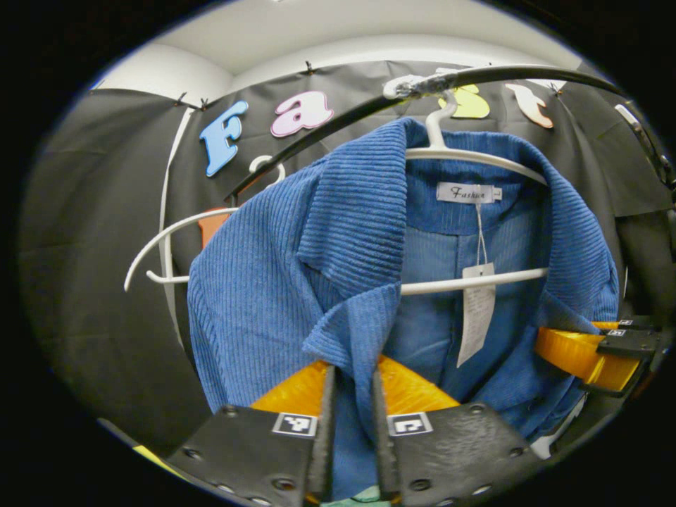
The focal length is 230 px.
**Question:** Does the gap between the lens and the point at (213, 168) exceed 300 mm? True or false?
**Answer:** true

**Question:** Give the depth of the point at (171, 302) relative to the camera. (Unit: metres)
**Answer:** about 0.614 m

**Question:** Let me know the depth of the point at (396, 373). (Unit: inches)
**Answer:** about 3.8 in

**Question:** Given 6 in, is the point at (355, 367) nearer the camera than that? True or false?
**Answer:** true

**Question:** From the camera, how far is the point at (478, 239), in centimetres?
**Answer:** about 12.8 cm

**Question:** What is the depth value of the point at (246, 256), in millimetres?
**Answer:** about 124 mm

